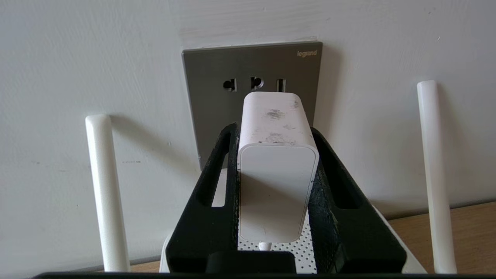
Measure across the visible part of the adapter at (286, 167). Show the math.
Actual span ~ 3.0 cm
Edge pixels: (238, 167), (317, 167)
Span in pixels = 317 - 238 = 79 px
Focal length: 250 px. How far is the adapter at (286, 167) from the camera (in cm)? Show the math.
Distance from the camera = focal length * actual span / span in pixels = 250 * 3.0 / 79 = 9.5 cm
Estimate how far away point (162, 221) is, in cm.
22.3
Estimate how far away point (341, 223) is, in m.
0.073
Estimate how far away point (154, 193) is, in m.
0.206
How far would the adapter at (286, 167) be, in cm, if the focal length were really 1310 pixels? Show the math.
Distance from the camera = focal length * actual span / span in pixels = 1310 * 3.0 / 79 = 49.7 cm
